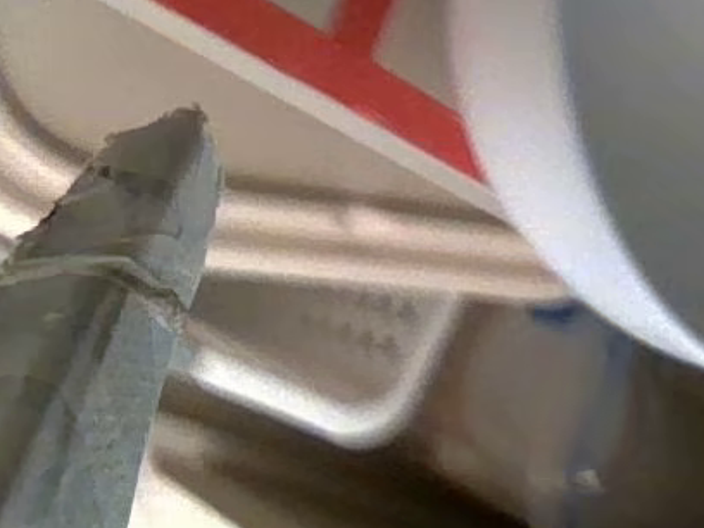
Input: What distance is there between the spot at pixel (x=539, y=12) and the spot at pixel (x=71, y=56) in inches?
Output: 6.4
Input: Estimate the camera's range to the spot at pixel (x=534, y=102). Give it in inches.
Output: 5.5
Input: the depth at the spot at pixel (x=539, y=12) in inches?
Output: 5.3
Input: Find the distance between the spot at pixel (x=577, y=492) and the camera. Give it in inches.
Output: 19.8
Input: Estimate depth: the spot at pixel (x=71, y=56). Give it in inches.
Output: 10.7
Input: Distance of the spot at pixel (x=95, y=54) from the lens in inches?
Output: 10.8
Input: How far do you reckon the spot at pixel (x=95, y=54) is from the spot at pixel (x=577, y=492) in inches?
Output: 12.6
